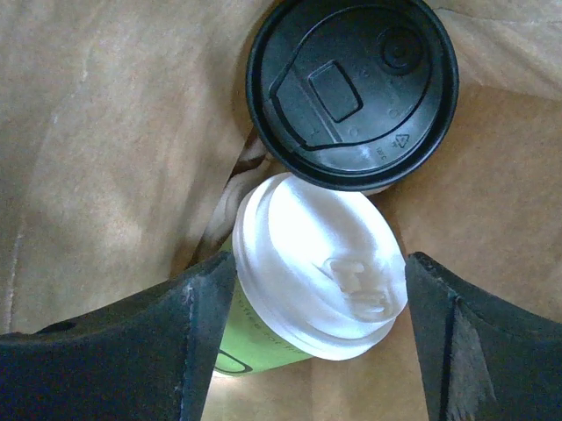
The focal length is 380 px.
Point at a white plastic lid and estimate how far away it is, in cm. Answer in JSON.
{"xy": [320, 265], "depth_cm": 15.7}
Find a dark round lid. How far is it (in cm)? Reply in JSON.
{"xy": [360, 109], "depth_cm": 14.8}
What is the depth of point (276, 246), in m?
0.15
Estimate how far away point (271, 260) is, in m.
0.15
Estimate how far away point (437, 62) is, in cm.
14.4
